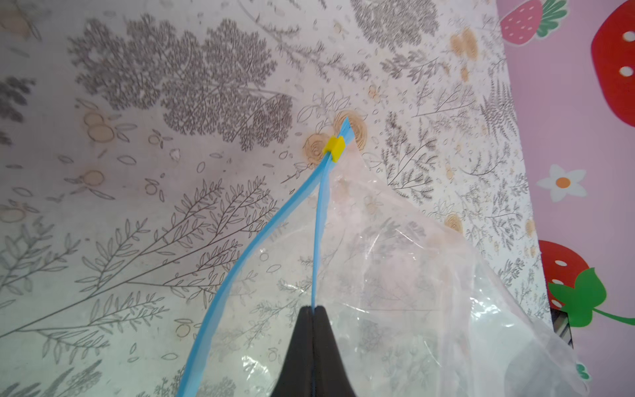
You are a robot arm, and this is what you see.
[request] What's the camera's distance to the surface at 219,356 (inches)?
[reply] 5.7 in.
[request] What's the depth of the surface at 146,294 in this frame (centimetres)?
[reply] 13.0 cm.
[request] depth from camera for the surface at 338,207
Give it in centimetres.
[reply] 19.8 cm.
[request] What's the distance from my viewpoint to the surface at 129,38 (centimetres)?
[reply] 13.5 cm.
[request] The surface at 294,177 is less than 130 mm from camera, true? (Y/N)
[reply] N.
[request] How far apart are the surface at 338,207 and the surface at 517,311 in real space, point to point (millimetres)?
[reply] 342 mm.
